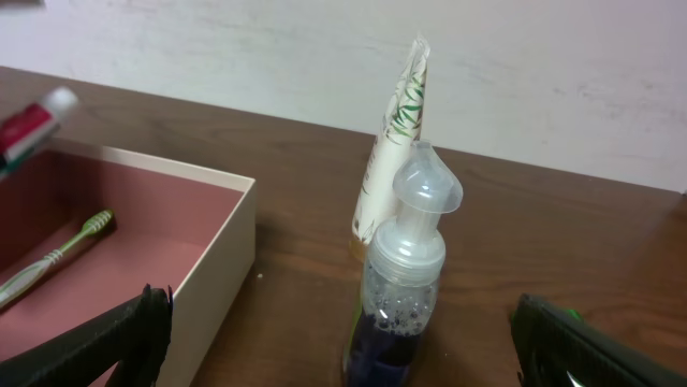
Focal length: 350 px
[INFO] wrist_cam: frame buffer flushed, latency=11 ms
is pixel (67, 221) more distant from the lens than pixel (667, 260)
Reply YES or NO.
NO

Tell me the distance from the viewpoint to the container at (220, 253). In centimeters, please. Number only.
22.7

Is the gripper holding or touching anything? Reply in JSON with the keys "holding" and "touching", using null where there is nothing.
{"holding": null, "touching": null}

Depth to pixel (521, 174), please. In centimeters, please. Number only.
55.2

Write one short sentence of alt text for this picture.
A robot gripper faces a wooden table with a clear pump bottle of dark liquid, an upright tube and an open box with a toothbrush in it.

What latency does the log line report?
The log line reports a latency of 11 ms.

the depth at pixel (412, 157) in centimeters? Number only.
19.1

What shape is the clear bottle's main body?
Roughly a cylinder

